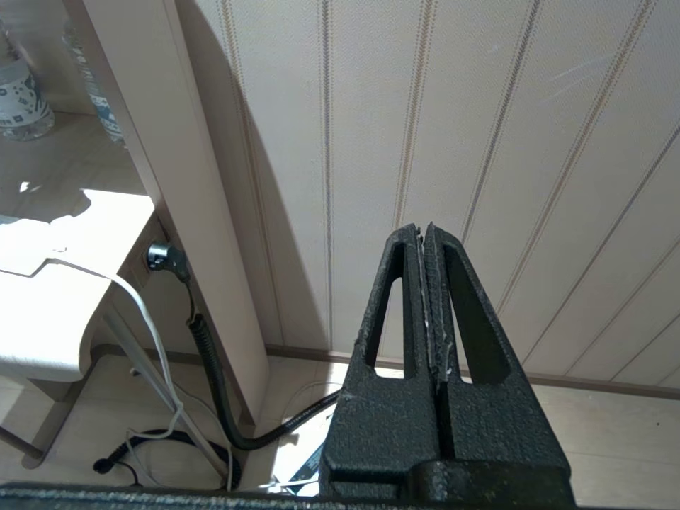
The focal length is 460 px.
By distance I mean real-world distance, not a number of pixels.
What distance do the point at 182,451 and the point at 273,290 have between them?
0.538 m

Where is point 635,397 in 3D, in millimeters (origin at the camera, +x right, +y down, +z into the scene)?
(800, 388, 1166)

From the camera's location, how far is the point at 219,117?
29.44 inches

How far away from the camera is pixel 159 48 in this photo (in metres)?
0.542

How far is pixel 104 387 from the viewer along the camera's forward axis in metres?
1.381

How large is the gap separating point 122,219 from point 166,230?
68mm

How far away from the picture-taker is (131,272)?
0.574m

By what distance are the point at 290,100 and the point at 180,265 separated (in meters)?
0.288

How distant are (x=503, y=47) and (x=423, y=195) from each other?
279mm

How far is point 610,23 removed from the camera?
0.494 m

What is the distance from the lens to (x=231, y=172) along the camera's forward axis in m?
0.840

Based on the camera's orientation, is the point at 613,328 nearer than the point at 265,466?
Yes

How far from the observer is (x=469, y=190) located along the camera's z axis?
0.739 meters

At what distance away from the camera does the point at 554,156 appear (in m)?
0.648

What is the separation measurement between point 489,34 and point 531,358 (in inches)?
32.45

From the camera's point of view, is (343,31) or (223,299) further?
(223,299)

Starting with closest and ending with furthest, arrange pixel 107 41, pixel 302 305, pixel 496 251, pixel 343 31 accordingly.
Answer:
pixel 107 41 → pixel 343 31 → pixel 496 251 → pixel 302 305

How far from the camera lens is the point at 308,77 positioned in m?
0.654

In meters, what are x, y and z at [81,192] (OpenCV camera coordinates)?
(-0.337, -0.082, 0.632)

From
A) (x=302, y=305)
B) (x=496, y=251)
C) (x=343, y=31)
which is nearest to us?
(x=343, y=31)

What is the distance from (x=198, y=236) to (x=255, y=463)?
2.470ft

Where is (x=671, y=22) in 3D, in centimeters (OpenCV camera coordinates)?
(37.0, -26.0, 47.6)

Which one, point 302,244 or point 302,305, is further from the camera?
point 302,305
